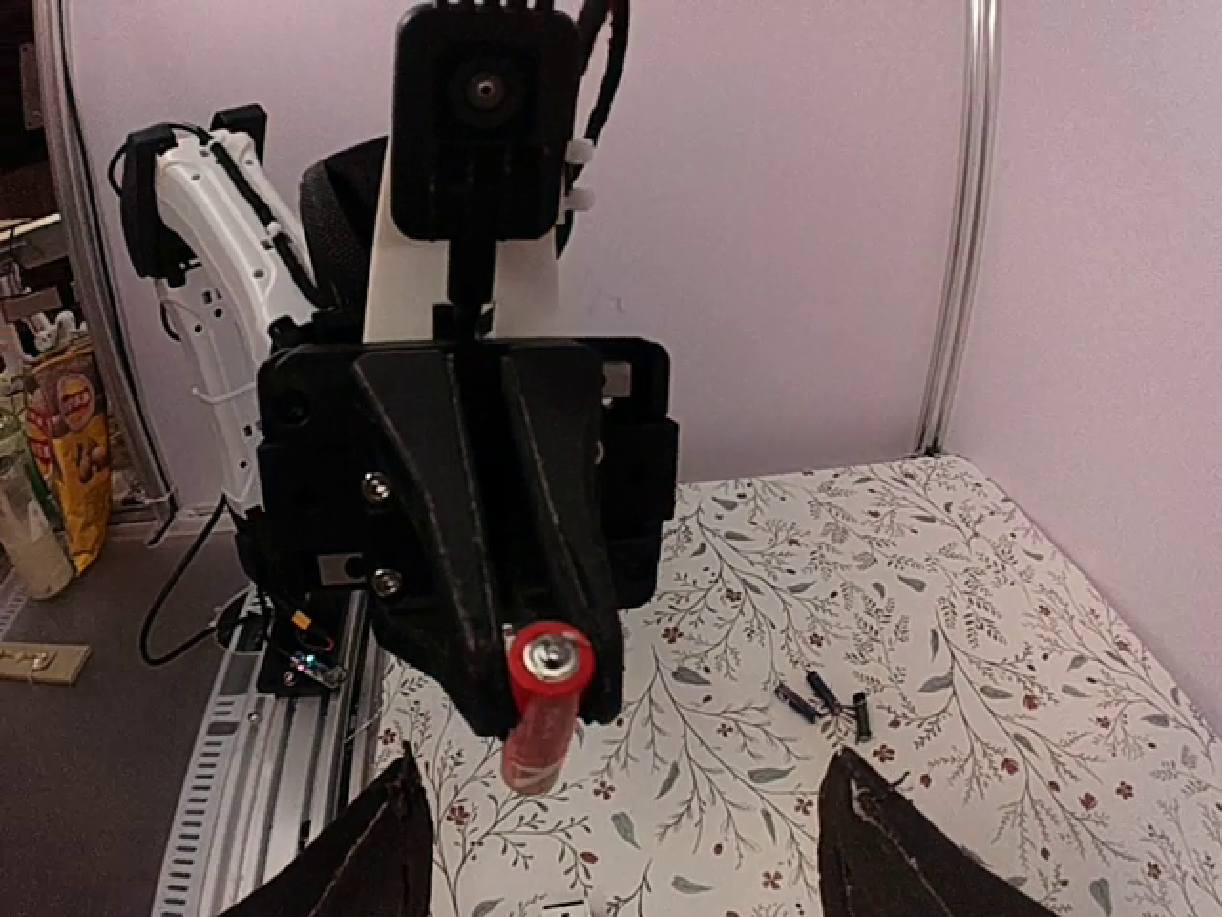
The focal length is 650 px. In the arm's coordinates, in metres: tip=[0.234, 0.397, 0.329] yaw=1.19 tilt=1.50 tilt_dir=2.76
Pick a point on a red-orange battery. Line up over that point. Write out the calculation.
Red-orange battery: at (548, 654)
Spot straight below the gripper: (622, 786)
Offset right in the picture ≈ -0.009 m
Offset up in the picture ≈ -0.002 m
Picture right, in the arm's axes = (cos(yaw), sin(yaw)) = (cos(1.19), sin(1.19)) = (0.372, 0.928)
Picture up, in the arm's axes = (-sin(yaw), cos(yaw)) = (-0.928, 0.372)
Move = offset right × picture right + offset up × picture up = -0.009 × (0.372, 0.928) + (-0.002) × (-0.928, 0.372) = (-0.001, -0.009) m
Target = tip + move = (0.234, 0.397) + (-0.001, -0.009) = (0.233, 0.388) m
Length of the move = √((-0.001)² + (-0.009)²) = 0.009 m
Lined up before moving (within 0.02 m)? 0.009 < 0.02, so yes
